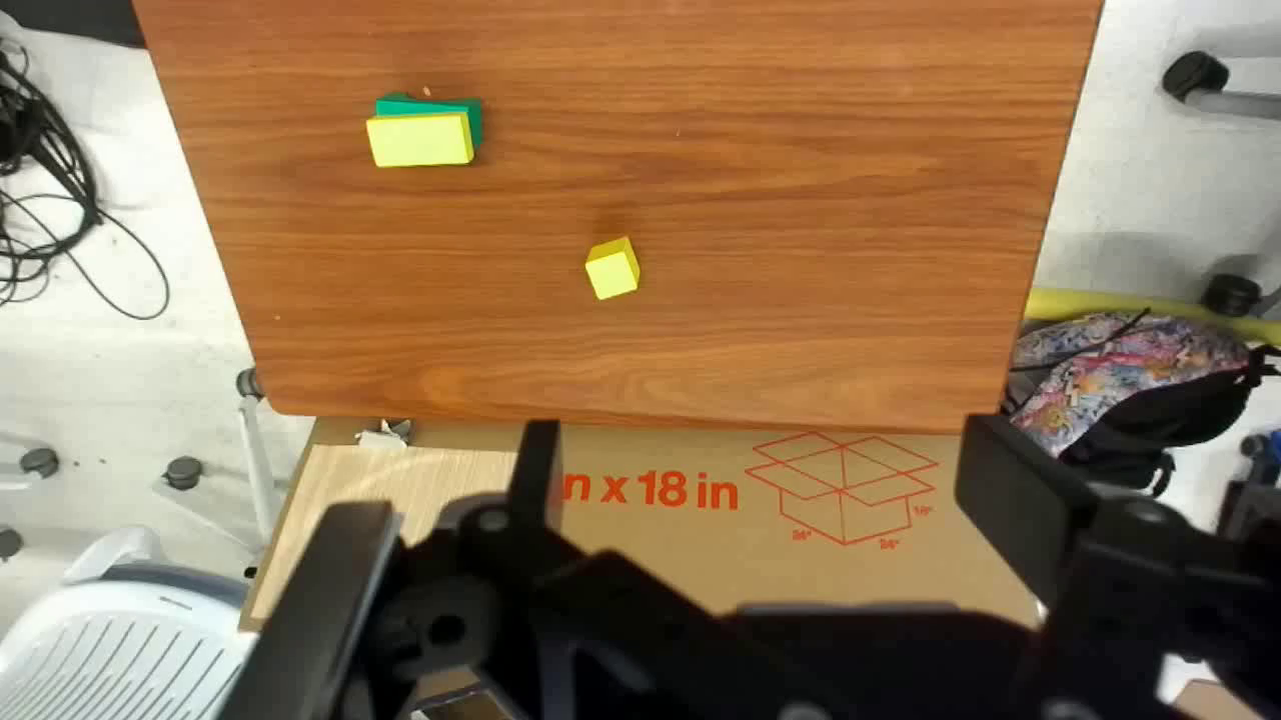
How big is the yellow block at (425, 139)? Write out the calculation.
True span: about 6.3 cm
Edge pixels: (370, 143), (470, 137)
Span in pixels = sqrt((470 - 370)^2 + (143 - 137)^2) = 100 px
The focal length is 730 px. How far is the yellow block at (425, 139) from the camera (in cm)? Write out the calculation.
Distance = focal length * true span / span in pixels = 730 * 6.3 / 100 = 46.0 cm
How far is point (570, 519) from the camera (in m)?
0.565
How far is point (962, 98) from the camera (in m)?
0.446
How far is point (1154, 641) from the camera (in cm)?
8.3
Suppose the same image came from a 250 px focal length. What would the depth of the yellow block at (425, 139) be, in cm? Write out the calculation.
Distance = focal length * true span / span in pixels = 250 * 6.3 / 100 = 15.8 cm
